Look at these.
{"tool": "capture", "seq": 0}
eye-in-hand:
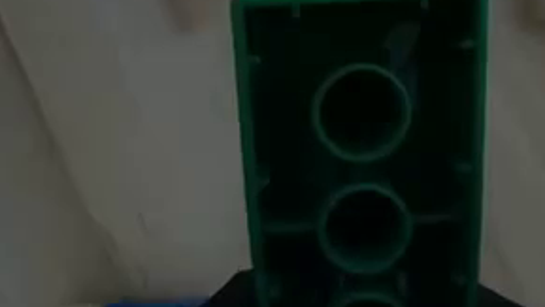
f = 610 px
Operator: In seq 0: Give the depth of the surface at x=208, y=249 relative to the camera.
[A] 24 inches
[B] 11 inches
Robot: [B]
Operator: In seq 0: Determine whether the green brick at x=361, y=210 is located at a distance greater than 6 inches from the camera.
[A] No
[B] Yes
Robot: [A]
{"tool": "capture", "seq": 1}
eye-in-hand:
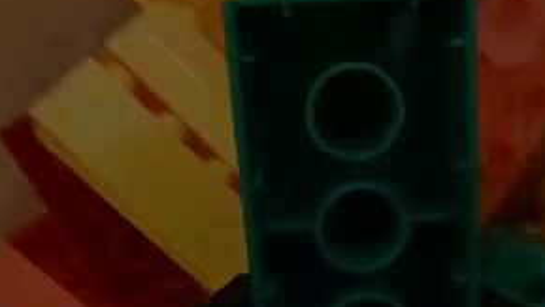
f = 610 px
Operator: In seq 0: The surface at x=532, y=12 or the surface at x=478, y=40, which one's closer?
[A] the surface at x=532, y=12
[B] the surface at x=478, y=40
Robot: [B]
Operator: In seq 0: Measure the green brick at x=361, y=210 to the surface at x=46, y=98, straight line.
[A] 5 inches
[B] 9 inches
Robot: [B]
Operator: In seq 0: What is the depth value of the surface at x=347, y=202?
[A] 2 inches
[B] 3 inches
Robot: [B]
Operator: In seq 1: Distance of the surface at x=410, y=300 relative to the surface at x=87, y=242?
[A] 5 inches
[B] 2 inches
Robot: [A]
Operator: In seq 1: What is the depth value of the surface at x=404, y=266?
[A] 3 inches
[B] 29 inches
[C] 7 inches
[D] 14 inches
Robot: [A]
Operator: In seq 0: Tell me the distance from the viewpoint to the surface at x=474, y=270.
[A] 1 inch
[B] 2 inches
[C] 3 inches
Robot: [C]
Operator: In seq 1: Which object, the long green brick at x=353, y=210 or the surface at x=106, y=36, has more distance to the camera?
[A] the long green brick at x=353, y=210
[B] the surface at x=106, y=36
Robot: [B]
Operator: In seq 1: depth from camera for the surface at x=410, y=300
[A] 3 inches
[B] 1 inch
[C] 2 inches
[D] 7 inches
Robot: [A]
